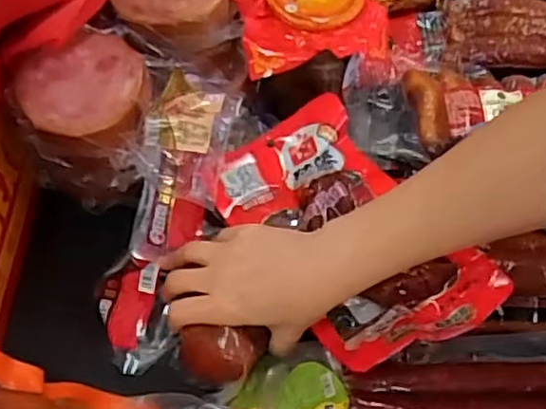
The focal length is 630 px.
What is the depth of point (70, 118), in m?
0.455
